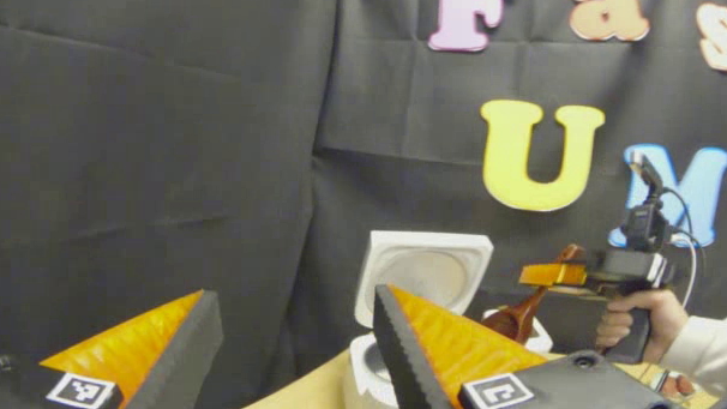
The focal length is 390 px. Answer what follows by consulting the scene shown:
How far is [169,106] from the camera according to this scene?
725mm

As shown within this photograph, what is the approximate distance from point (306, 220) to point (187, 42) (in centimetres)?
79.3

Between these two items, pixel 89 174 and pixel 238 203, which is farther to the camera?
pixel 238 203

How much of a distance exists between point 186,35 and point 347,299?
40.72 inches

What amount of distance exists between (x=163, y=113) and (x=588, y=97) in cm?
113.2

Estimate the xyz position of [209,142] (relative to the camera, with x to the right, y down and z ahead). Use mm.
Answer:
(-373, -163, 862)

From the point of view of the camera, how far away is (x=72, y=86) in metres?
0.505

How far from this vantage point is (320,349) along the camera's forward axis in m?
1.346

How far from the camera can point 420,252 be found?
0.765 m

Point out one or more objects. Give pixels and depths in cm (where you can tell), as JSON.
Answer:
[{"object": "wooden spoon", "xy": [515, 316]}, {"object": "white rice cooker", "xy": [371, 402], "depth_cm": 58.2}]

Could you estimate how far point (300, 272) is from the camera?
4.392ft

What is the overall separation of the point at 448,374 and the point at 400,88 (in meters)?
1.189

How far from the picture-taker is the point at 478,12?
1068 mm

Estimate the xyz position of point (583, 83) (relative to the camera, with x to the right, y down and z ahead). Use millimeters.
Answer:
(671, -353, 954)

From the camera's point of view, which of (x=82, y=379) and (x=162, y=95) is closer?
(x=82, y=379)

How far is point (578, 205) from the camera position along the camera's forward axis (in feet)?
3.269

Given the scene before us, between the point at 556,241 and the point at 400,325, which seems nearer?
the point at 400,325

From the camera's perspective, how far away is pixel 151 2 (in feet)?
1.948
